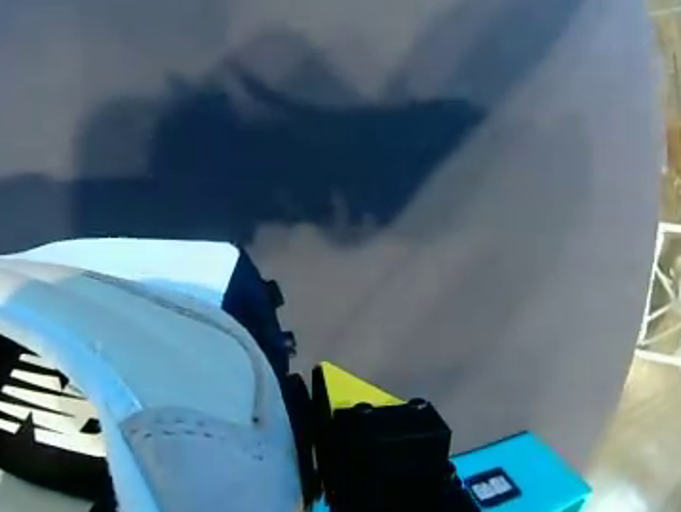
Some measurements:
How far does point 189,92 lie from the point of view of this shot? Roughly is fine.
28 cm
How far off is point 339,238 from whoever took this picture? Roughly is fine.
33 cm
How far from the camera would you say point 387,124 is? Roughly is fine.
32 cm
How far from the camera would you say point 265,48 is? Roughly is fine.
28 cm
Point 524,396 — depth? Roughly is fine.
45 cm
